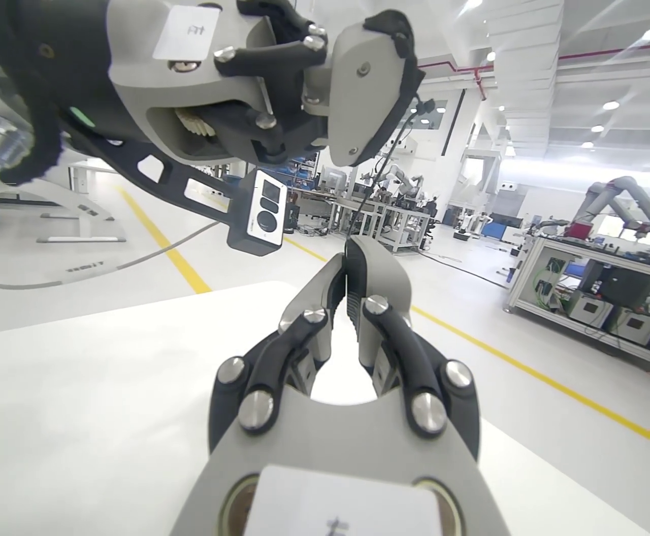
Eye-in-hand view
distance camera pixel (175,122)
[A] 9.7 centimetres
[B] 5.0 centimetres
A
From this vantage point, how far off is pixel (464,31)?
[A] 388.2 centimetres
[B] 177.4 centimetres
A
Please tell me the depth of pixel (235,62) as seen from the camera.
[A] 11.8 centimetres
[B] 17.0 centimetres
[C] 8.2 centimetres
C
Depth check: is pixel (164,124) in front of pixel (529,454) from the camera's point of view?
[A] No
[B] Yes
B
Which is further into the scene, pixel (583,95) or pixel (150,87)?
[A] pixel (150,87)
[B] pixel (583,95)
B
